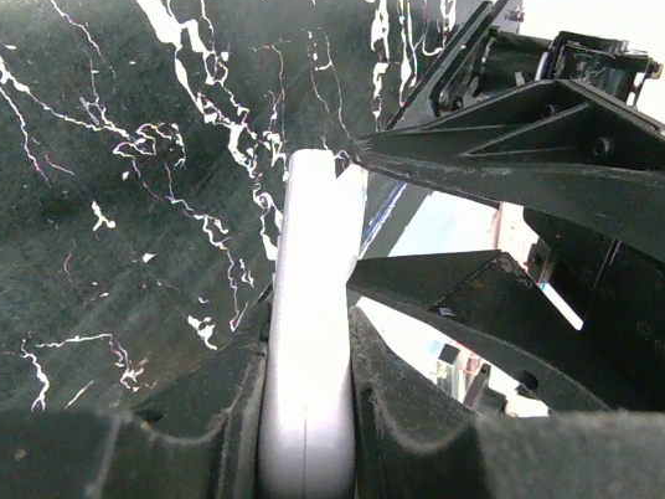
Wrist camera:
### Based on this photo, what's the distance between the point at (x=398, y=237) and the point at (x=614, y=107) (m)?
0.341

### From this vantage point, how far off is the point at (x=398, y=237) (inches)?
20.1

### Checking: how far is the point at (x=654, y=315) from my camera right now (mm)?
167

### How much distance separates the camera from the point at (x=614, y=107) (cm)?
17.1

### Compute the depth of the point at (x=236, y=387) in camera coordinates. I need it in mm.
88

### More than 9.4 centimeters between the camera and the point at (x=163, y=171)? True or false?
true

